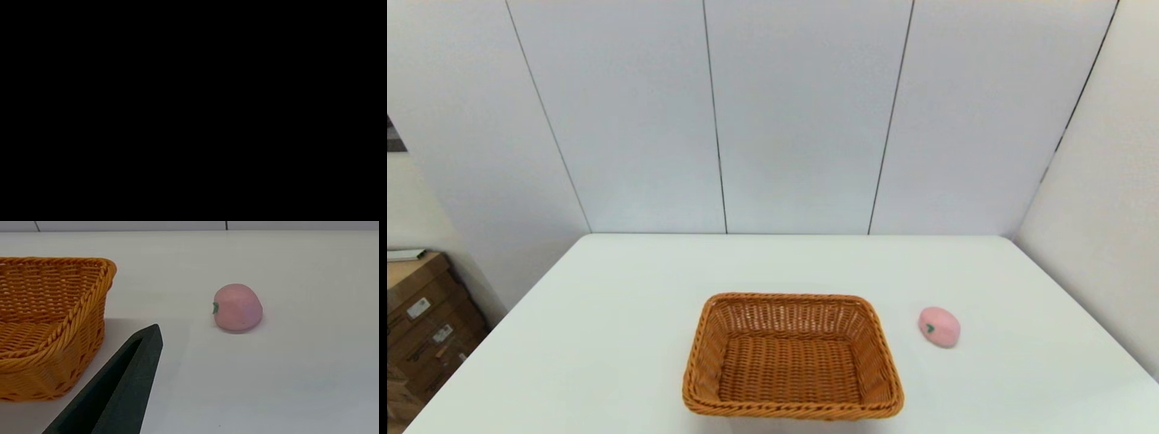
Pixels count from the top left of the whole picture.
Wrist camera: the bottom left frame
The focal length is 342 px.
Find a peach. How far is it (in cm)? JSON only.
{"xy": [237, 306], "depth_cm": 42.7}
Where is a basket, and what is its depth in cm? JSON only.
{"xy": [12, 324], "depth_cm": 45.0}
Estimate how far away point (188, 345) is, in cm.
41.9
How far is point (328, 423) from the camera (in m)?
0.33
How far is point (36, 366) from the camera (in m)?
0.30
